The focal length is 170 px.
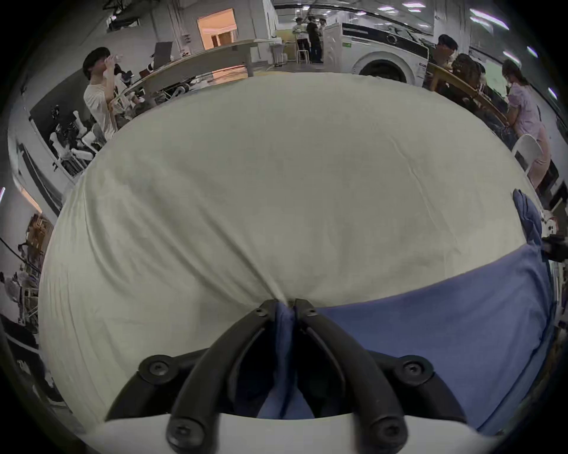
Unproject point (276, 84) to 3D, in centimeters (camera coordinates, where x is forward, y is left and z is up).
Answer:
(33.5, 2.1, 37.1)

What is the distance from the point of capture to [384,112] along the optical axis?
23.1 cm

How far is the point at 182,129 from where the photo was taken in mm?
246

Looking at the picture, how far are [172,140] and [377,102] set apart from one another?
1.333 feet

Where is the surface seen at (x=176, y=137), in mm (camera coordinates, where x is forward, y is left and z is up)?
(230, 191, 159)

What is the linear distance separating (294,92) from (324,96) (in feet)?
0.22

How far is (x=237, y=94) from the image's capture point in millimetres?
323

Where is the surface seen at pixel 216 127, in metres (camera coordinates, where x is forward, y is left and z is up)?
(0.227, 0.110, 0.162)

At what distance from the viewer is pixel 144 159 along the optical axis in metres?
0.21

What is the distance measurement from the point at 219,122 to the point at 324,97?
0.675 feet

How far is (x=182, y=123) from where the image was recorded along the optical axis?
0.875 ft

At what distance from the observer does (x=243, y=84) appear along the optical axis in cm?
37.8

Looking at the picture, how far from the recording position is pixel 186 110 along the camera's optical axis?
12.45 inches

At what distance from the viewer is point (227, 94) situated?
0.34m

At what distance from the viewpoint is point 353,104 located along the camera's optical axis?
9.58 inches
